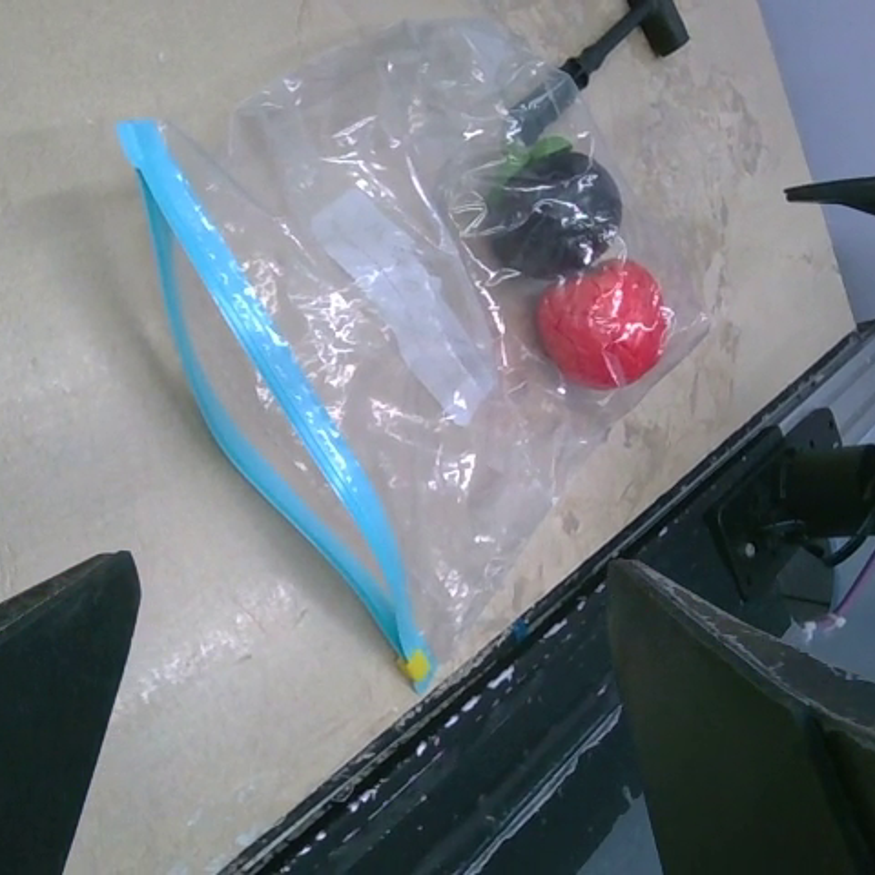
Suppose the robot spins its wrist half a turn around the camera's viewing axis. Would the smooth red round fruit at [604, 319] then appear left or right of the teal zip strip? left
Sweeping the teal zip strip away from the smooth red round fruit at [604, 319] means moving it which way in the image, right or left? left
